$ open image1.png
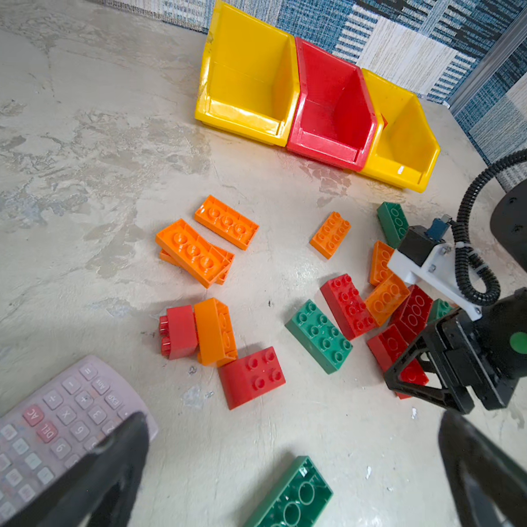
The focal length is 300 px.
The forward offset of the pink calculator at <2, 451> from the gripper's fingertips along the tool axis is 1.7 in.
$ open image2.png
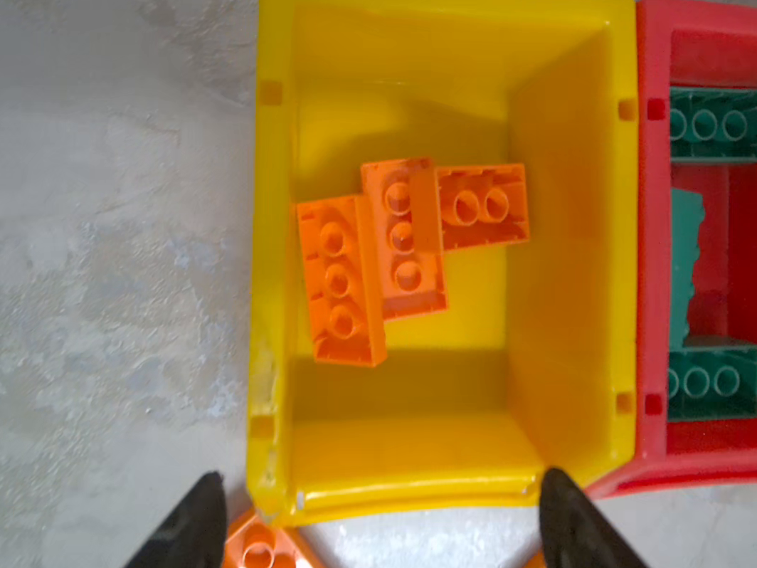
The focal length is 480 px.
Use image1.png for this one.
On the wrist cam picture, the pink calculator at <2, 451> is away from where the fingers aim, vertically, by 3.3 in down.
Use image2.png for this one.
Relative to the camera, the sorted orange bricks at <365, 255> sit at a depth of 7.1 in.
